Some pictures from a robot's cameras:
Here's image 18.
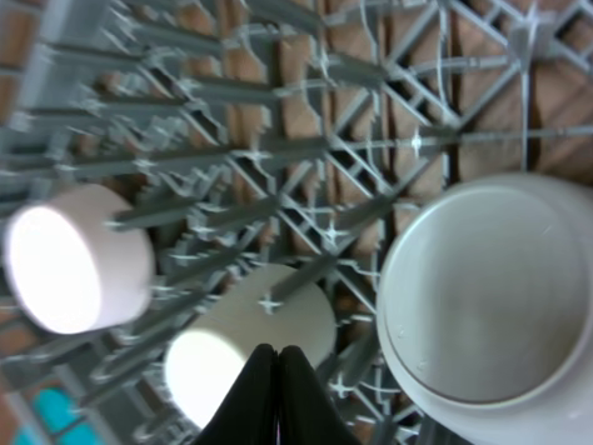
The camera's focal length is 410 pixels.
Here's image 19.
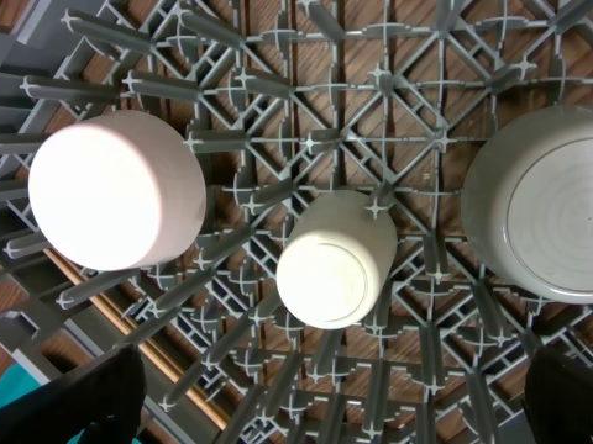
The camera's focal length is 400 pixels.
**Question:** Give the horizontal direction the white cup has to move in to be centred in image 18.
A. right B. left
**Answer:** A. right

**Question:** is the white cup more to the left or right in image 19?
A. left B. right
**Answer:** A. left

